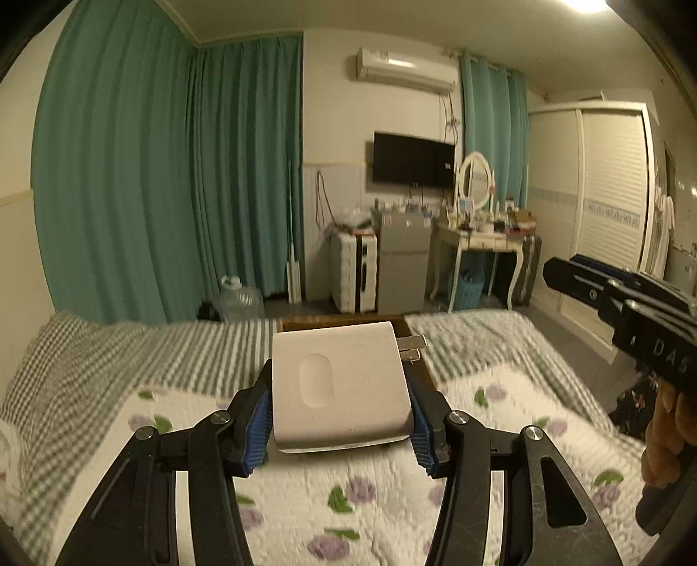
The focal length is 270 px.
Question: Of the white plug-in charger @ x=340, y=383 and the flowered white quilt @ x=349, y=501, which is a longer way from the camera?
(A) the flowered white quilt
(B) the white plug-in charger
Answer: A

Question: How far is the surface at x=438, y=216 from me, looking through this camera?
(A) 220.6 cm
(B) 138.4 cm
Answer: A

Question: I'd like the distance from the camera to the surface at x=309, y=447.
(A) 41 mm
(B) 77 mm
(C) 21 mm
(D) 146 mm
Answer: B

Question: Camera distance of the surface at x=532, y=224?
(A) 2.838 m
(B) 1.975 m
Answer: B

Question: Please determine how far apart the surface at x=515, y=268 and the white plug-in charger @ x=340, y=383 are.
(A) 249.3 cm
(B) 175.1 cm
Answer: A

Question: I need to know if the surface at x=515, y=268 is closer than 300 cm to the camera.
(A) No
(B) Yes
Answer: B

